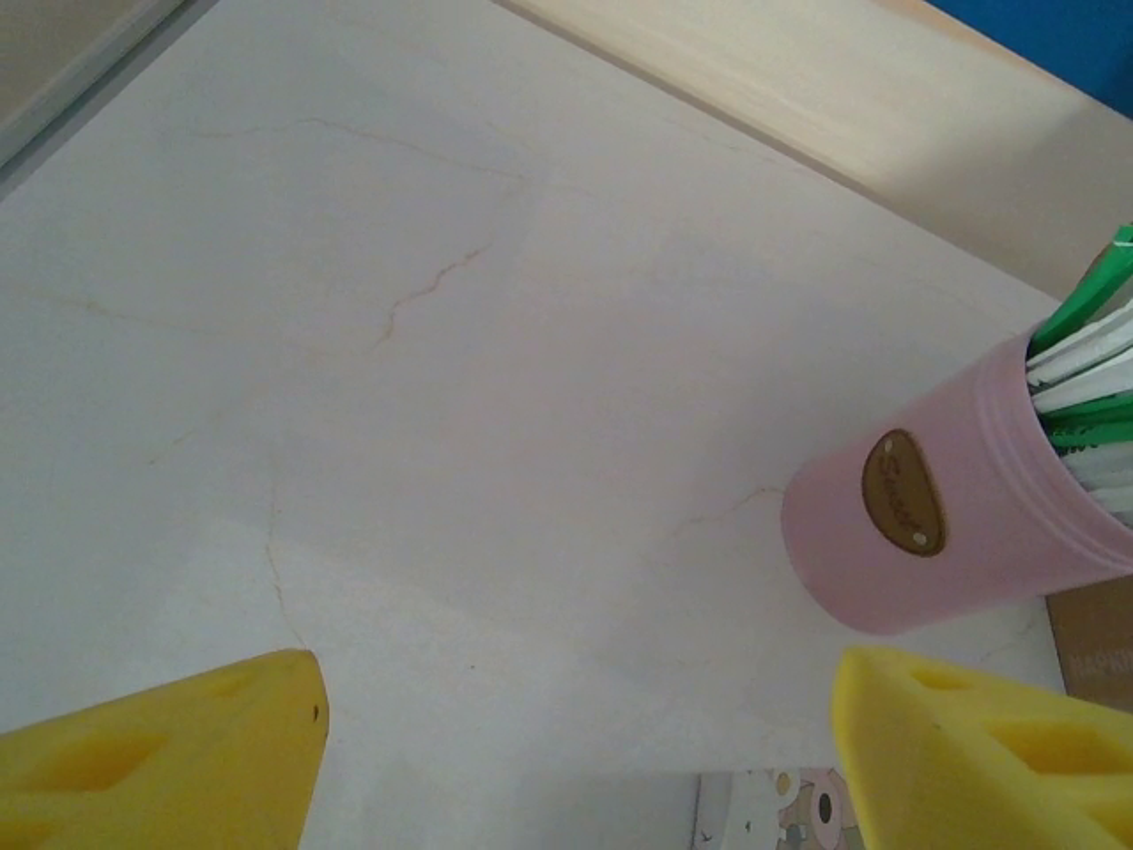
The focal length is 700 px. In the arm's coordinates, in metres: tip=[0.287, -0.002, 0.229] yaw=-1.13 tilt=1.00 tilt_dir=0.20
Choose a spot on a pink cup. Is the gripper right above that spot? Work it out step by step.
Pink cup: pixel (939, 514)
Spot straight below the gripper: (386, 766)
Gap right in the image ~ 0.203 m
Gap up in the image ~ 0.092 m
Image right, in the arm's axes = (cos(yaw), sin(yaw)) = (cos(-1.13), sin(-1.13)) = (0.427, -0.904)
Image up, in the arm's axes = (-sin(yaw), cos(yaw)) = (0.904, 0.427)
Move = gap right * image right + gap up * image up = 0.203 * (0.427, -0.904) + 0.092 * (0.904, 0.427) = (0.170, -0.144) m
Target = tip + move = (0.287, -0.002) + (0.170, -0.144) = (0.457, -0.146) m
Distance to move = sqrt(0.170**2 + (-0.144)**2) = 0.223 m
Lined up (within 0.02 m)? 0.223 >= 0.02, so no
